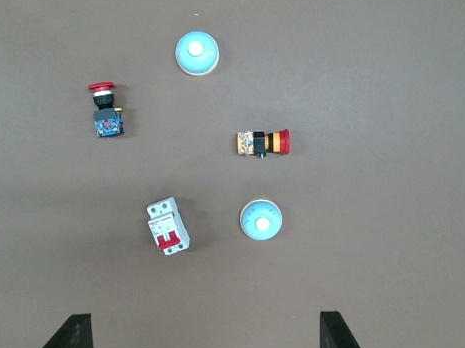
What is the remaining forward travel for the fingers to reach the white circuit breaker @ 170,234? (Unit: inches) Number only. 14.7
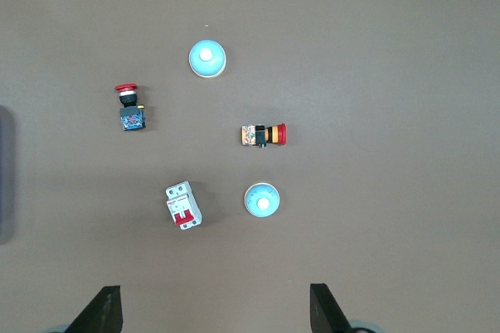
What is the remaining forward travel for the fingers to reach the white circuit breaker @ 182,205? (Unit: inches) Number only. 14.5
